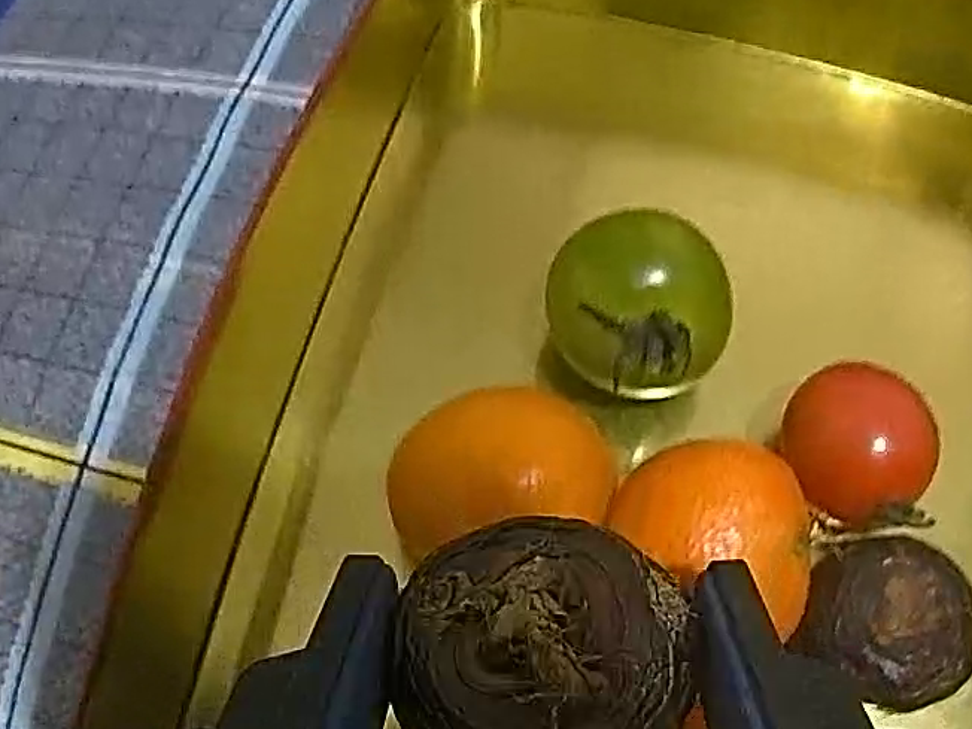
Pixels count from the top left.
### In a depth map from this camera where larger values mean farther, would the green tomato at pixel <640, 306> have a smaller value than the dark brown round fruit at pixel <540, 641>?
no

### If the camera wanted to lean toward the green tomato at pixel <640, 306>, which way would it lean, left or right?
right

### Using a camera frame where z increases straight out from the lens, is the z value of the green tomato at pixel <640, 306> larger than that of the dark brown round fruit at pixel <540, 641>?
yes

